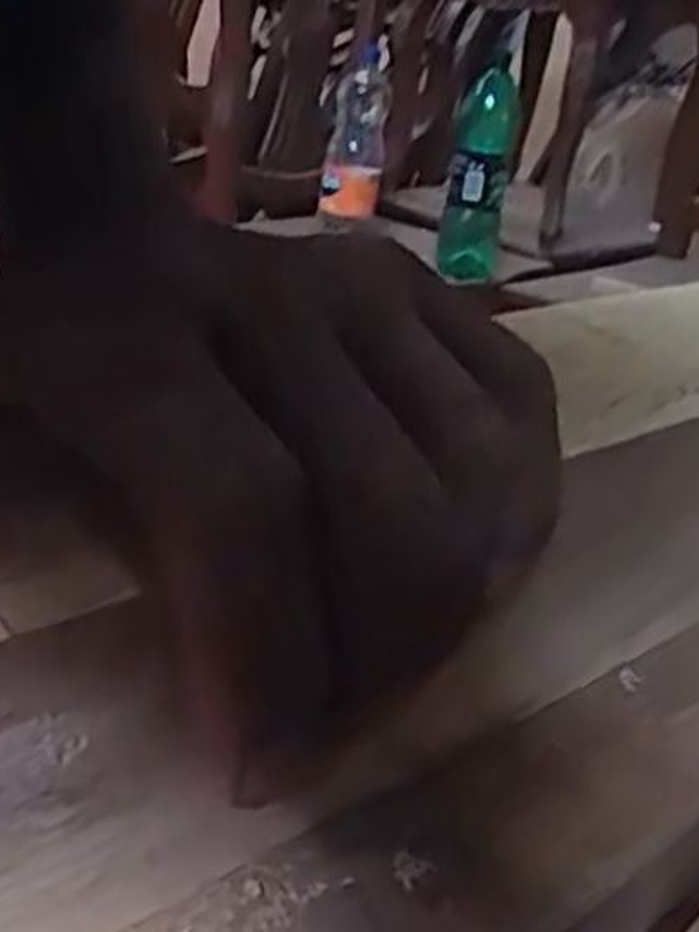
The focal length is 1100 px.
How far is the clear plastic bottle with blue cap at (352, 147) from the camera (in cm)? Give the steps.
Edge pixels: (374, 43), (341, 228)
Real span ≈ 30.8 cm
Span in pixels = √((374 - 341)² + (228 - 43)²) = 188 px
Distance = focal length · real span / span in pixels = 1100 · 30.8 / 188 = 180.2 cm
